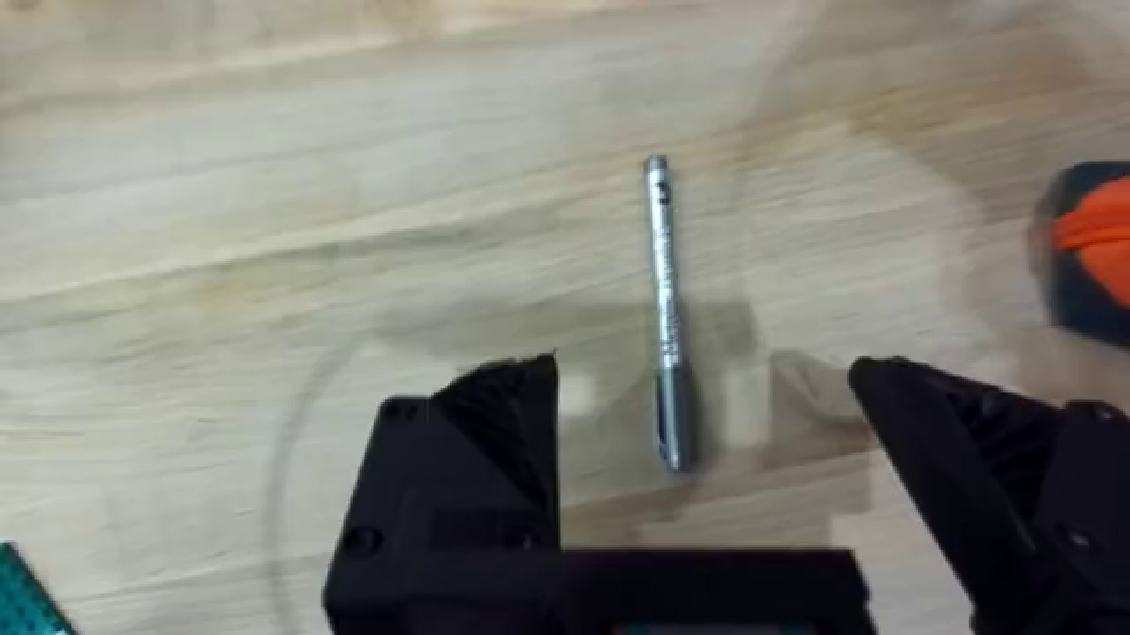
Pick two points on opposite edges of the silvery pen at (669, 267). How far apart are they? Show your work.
Physical size ≈ 14.3 cm
Opposite edges: (665, 155), (679, 472)
Size in the image = √((679 − 665)² + (472 − 155)²) = 317 px
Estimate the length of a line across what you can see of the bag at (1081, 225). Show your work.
Physical size ≈ 8.1 cm
Opposite edges: (1081, 163), (1081, 334)
Size in the image = 334 − 163 = 171 px
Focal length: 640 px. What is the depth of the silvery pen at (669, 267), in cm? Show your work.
Depth = focal length × physical size / size in the image = 640 × 14.3 / 317 = 28.9 cm
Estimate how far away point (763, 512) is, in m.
0.285
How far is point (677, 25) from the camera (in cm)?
31.1
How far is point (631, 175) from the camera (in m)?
0.303
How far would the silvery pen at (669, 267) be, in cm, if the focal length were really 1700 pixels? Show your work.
Depth = focal length × physical size / size in the image = 1700 × 14.3 / 317 = 76.7 cm
